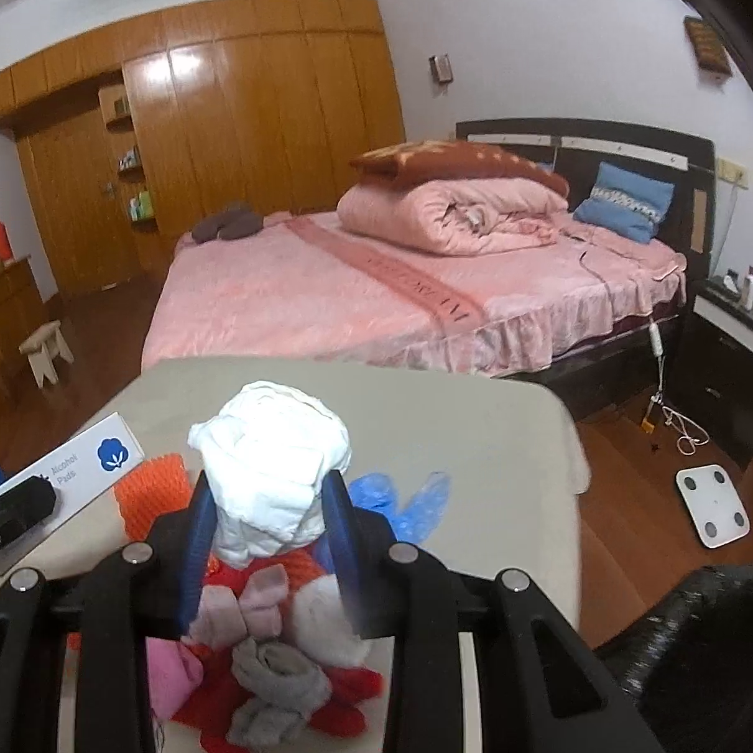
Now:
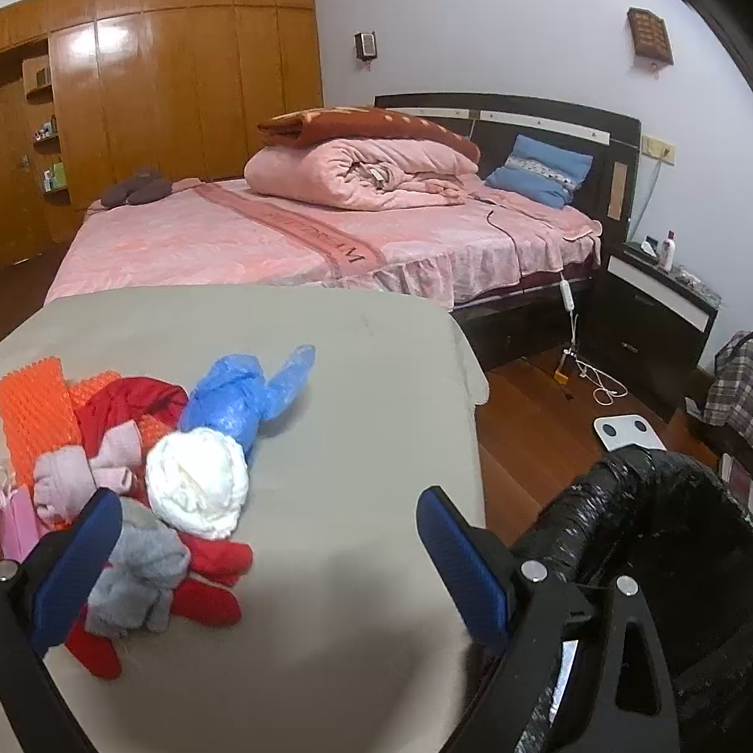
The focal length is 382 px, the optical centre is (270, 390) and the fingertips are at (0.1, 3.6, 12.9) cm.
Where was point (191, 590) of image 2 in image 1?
[325, 710]
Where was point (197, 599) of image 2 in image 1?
[330, 716]
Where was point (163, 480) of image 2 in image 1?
[310, 626]
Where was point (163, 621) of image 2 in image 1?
[298, 733]
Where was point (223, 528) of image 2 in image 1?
[357, 658]
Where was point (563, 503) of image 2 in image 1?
[639, 635]
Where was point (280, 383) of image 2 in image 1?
[415, 514]
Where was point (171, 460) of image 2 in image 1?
[320, 610]
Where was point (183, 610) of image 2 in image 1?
[317, 724]
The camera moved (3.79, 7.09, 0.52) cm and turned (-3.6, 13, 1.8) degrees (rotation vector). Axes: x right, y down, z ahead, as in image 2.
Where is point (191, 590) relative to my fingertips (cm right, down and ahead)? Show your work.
Match in image 1: (325, 710)
Lens distortion: too large to triangulate
Depth ~ 16.5 cm
Right of the camera ~ -3.9 cm
Down from the camera ~ 9.8 cm
From the fingertips = (right, down, depth) - fingertips = (-3.9, 9.8, 16.5) - (0.1, 3.6, 12.9) = (-4.0, 6.2, 3.6) cm
Between the fingers? no
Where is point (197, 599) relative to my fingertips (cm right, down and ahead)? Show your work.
Match in image 1: (330, 716)
Lens distortion: too large to triangulate
Depth ~ 16.2 cm
Right of the camera ~ -3.5 cm
Down from the camera ~ 10.1 cm
From the fingertips = (right, down, depth) - fingertips = (-3.5, 10.1, 16.2) - (0.1, 3.6, 12.9) = (-3.6, 6.5, 3.3) cm
Between the fingers? no
